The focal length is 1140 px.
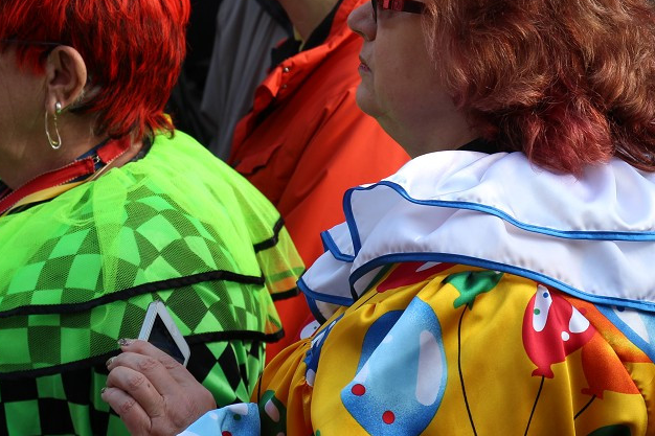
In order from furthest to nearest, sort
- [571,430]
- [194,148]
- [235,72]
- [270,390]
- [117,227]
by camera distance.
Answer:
[235,72]
[194,148]
[117,227]
[270,390]
[571,430]

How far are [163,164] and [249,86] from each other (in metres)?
1.55

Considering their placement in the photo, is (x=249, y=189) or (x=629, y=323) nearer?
(x=629, y=323)

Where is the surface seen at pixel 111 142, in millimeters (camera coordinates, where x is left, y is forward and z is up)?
(423, 2206, 147)

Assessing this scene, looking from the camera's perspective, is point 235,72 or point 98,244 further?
point 235,72

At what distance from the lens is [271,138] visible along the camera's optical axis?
282 cm

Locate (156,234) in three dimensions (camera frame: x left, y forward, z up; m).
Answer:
(0.30, 1.97, -0.03)

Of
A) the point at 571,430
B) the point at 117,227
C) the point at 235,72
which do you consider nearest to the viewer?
the point at 571,430

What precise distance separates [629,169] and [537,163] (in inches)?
5.4

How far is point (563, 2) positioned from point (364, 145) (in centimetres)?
100

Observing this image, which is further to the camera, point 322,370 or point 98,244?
point 98,244

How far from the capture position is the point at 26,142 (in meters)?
2.16

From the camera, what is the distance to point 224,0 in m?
3.98

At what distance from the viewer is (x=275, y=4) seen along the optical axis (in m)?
3.57

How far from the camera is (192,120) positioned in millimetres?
4022

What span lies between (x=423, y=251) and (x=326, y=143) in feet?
3.88

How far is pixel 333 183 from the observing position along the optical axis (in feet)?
8.22

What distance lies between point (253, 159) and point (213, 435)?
1.29 meters

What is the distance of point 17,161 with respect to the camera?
85.8 inches

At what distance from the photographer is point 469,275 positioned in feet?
4.66

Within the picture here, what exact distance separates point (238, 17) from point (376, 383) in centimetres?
266

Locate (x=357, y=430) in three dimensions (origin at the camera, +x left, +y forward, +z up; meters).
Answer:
(-0.04, 1.38, -0.25)

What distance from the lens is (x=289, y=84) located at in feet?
9.16
